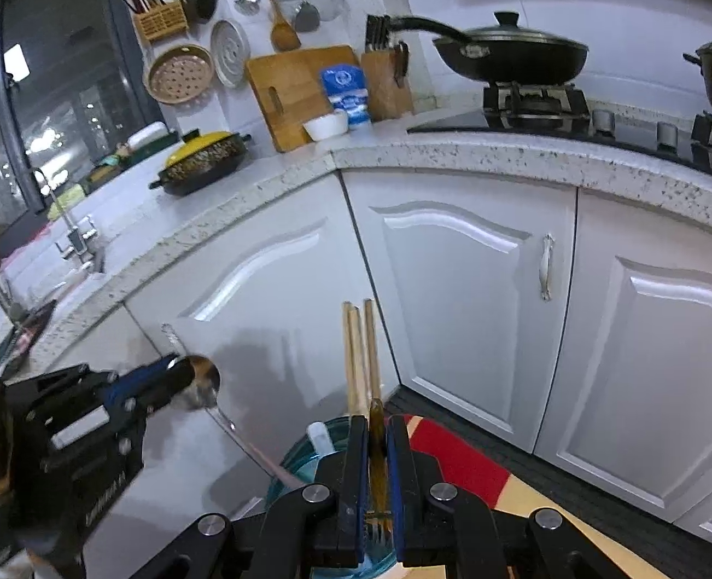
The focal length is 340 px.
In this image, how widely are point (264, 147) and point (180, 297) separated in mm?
546

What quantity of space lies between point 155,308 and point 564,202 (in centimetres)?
60.3

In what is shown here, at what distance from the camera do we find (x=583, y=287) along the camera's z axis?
1.291 feet

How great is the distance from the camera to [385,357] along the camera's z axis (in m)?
0.906

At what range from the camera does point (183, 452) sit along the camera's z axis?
550 millimetres

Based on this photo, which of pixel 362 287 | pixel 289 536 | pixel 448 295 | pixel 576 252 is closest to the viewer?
pixel 289 536

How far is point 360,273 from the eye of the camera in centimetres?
76.4

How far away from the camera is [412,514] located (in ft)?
0.211

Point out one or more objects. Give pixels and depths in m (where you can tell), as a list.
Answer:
- cup (301, 462): 0.239 m
- spoon (203, 374): 0.194 m
- brass fork (379, 445)

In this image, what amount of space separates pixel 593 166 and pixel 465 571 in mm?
390

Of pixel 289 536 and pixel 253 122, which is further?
pixel 253 122

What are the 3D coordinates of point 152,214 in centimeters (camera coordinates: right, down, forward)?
(-55.0, -22.4, 78.5)

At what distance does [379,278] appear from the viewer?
0.765 meters

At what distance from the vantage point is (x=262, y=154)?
2.892ft

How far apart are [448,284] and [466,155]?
267mm

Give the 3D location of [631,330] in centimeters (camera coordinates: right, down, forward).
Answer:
(38.5, 4.1, 35.3)

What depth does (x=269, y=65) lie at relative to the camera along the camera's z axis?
0.694 metres

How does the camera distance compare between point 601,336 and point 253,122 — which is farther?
point 253,122
